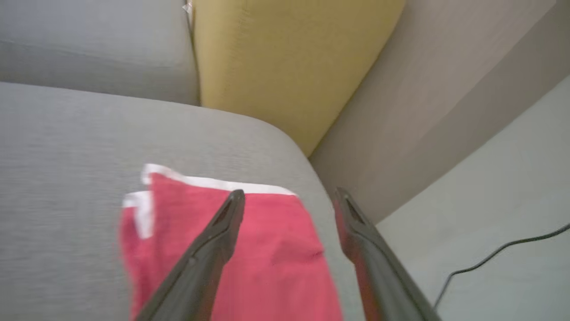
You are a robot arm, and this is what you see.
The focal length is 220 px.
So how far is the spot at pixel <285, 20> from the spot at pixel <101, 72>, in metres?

0.314m

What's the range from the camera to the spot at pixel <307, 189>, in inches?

12.2in

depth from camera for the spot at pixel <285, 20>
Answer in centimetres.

32.9cm

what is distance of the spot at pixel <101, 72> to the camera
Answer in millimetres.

354mm

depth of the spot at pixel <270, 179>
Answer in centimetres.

27.6cm

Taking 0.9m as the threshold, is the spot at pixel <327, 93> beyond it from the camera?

no

